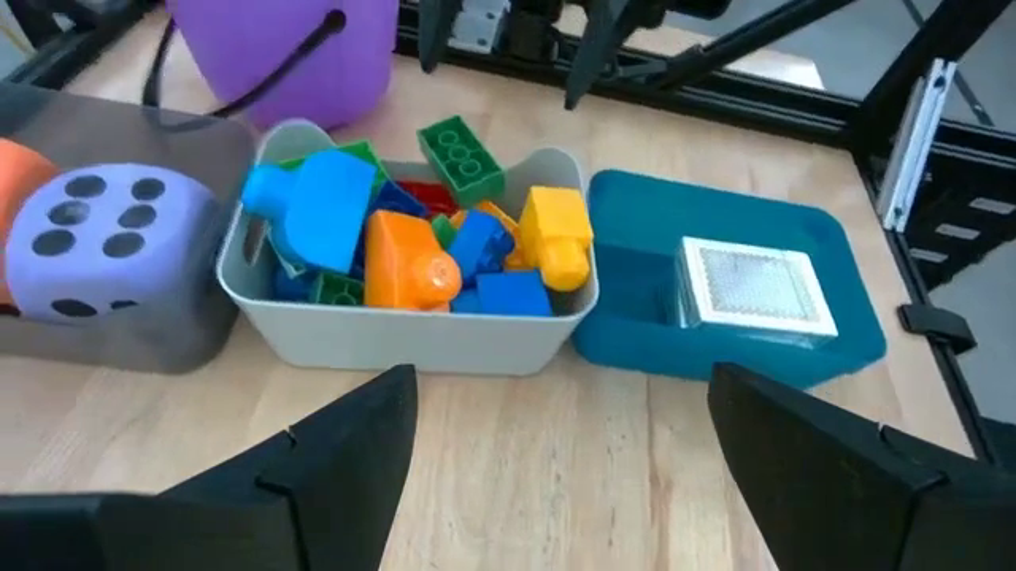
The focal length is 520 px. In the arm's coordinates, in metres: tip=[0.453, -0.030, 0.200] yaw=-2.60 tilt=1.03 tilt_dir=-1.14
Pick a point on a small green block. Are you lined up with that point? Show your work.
Small green block: at (337, 291)
Going straight down, the gripper lands at: (464, 567)
Gap right in the picture ~ -0.083 m
Gap up in the picture ~ 0.121 m
Picture right, in the arm's axes = (cos(yaw), sin(yaw)) = (cos(-2.60), sin(-2.60)) = (-0.857, -0.516)
Picture up, in the arm's axes = (-sin(yaw), cos(yaw)) = (0.516, -0.857)
Move = gap right * picture right + gap up * picture up = -0.083 * (-0.857, -0.516) + 0.121 * (0.516, -0.857) = (0.134, -0.061) m
Goal = tip + move = (0.453, -0.030) + (0.134, -0.061) = (0.587, -0.091) m
Distance to move = sqrt(0.134**2 + (-0.061)**2) = 0.147 m
Lined up (within 0.02 m)? 0.147 >= 0.02, so no
